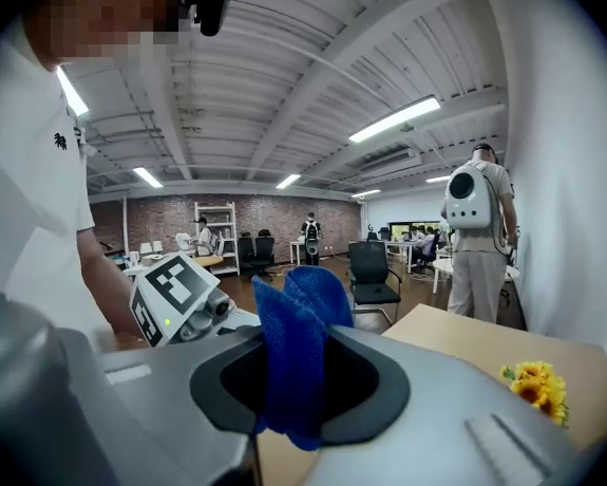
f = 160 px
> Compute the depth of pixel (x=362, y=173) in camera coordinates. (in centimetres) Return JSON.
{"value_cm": 362}
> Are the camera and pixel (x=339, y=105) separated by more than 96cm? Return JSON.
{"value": true}
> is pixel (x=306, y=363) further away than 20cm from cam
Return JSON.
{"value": false}
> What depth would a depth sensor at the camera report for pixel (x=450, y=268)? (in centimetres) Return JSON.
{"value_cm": 120}
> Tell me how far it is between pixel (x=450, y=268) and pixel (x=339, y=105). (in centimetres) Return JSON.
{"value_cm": 240}
